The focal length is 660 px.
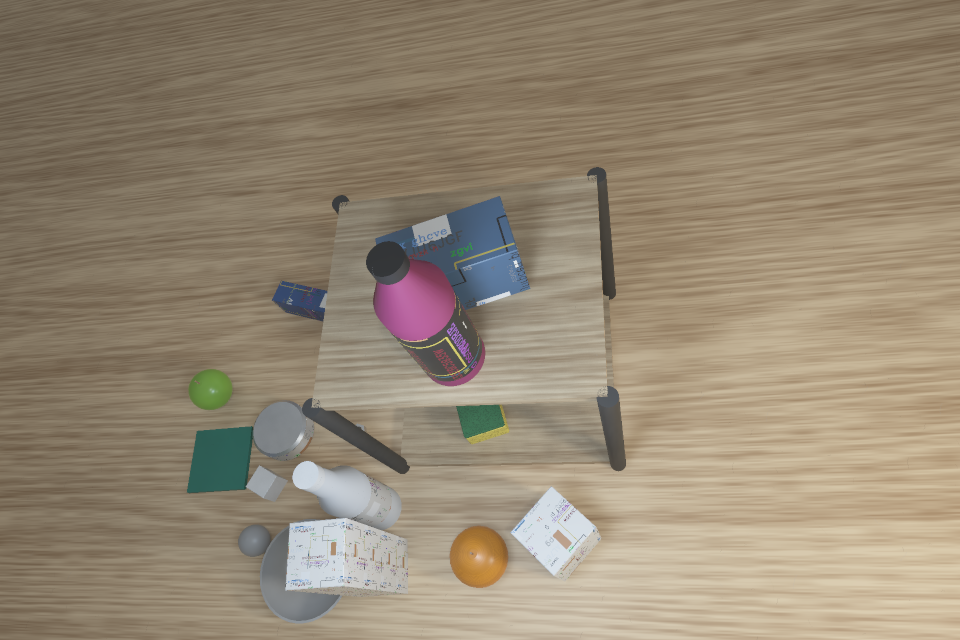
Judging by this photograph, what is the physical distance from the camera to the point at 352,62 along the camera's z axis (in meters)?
1.293

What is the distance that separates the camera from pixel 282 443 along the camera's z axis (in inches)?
37.47

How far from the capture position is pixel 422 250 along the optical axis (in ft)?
2.062

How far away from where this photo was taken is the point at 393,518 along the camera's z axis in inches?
35.11

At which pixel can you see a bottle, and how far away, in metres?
(350, 494), 0.770 metres

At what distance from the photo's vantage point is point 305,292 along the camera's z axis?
1.034m

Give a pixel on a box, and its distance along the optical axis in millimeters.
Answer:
(345, 559), 690 millimeters

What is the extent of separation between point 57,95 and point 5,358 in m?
0.633

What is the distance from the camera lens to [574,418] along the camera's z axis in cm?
89.6

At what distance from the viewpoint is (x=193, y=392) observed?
0.996 meters

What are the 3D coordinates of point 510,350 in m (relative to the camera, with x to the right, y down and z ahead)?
(0.030, 0.030, 0.654)

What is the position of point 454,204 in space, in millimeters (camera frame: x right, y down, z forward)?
(-29, -129, 741)

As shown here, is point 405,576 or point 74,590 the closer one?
point 405,576

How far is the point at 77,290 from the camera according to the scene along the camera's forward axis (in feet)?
3.962

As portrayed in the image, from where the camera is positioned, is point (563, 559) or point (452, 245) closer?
point (452, 245)

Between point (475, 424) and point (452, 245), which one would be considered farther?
point (475, 424)

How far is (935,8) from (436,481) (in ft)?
3.510

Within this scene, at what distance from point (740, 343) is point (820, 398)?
11.9 cm

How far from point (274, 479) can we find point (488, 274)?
50.1 cm
